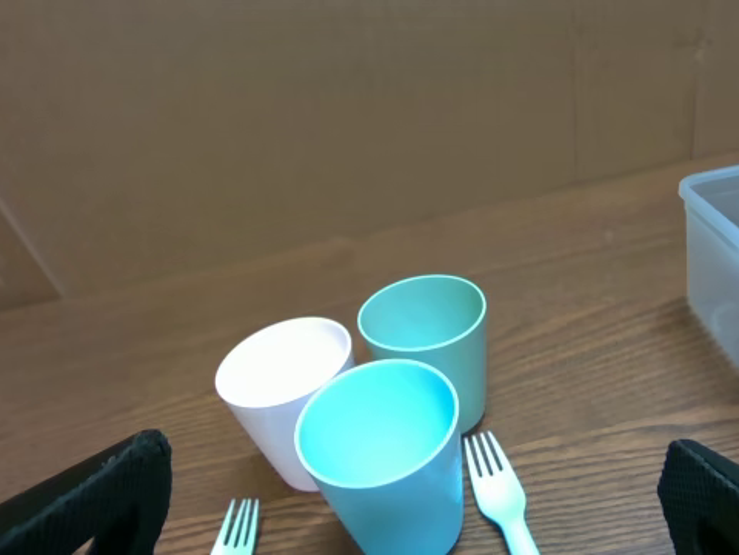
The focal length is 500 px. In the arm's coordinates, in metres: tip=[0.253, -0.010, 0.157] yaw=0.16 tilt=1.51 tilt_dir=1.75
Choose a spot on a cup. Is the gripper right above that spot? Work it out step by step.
Cup: at (280, 364)
Spot straight below the gripper: below the image
Gap right in the image ≈ -0.104 m
Gap up in the image ≈ 0.170 m
Image right, in the arm's axes = (cos(yaw), sin(yaw)) = (cos(0.16), sin(0.16)) = (0.987, 0.159)
Image up, in the arm's axes = (-sin(yaw), cos(yaw)) = (-0.159, 0.987)
Move = gap right × image right + gap up × image up = -0.104 × (0.987, 0.159) + 0.170 × (-0.159, 0.987) = (-0.130, 0.151) m
Goal = tip + move = (0.253, -0.010) + (-0.130, 0.151) = (0.123, 0.141) m
Distance to move = √((-0.130)² + 0.151²) = 0.199 m
Lined up (within 0.02 m)? 0.199 ≥ 0.02, so no
